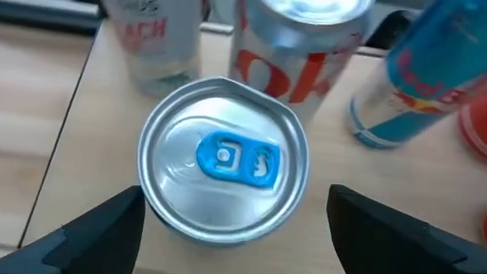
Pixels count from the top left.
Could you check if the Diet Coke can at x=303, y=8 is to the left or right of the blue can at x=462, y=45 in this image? left
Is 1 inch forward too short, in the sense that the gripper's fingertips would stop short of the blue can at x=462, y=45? Yes
